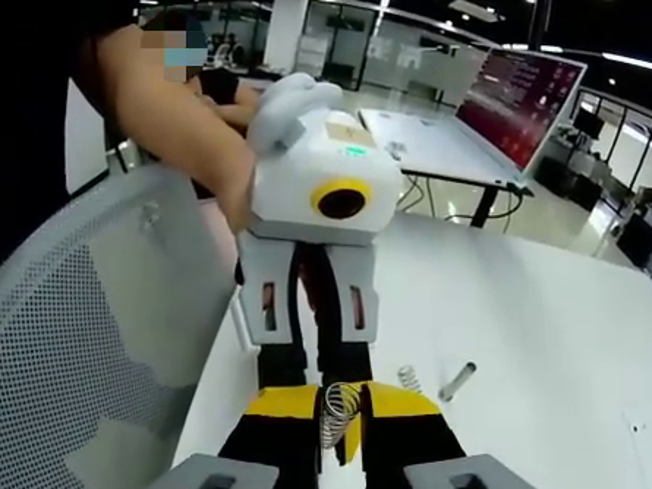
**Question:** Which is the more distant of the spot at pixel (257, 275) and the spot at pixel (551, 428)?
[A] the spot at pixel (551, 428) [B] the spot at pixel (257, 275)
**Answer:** [A]

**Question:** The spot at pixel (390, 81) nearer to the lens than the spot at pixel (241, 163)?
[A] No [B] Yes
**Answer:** [A]

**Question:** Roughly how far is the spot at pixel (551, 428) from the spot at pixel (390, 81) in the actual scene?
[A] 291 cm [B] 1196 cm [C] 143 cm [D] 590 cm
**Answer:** [D]

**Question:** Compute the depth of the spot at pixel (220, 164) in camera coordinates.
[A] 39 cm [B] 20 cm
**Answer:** [B]

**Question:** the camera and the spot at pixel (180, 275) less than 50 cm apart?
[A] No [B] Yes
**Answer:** [B]

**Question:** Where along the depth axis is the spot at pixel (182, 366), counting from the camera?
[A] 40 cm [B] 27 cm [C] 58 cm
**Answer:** [B]

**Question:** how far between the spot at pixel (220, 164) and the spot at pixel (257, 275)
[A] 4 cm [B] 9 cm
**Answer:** [B]

